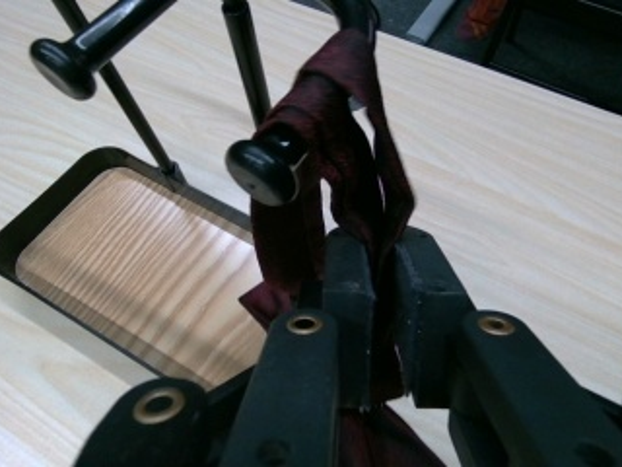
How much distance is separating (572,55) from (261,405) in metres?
1.508

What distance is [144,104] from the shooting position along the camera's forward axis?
34.2 centimetres

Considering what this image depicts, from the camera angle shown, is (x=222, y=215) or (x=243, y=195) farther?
(x=243, y=195)

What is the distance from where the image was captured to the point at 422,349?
0.075 metres

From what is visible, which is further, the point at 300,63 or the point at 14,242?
the point at 300,63

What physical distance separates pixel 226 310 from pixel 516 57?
51.27 inches

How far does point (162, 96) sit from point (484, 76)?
26.8cm

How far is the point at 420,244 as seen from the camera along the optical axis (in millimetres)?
93

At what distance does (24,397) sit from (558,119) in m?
0.406

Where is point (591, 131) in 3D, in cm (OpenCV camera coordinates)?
(22.3, -8.1, 31.9)

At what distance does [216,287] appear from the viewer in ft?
0.842

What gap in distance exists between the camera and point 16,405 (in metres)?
0.236

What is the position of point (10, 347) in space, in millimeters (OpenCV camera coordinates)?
(-171, 65, 252)

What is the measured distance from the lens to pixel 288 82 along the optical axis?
350mm

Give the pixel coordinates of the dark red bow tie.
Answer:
(337,176)

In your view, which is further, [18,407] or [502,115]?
[502,115]

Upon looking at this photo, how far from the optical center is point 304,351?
63mm

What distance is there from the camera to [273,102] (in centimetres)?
34.0
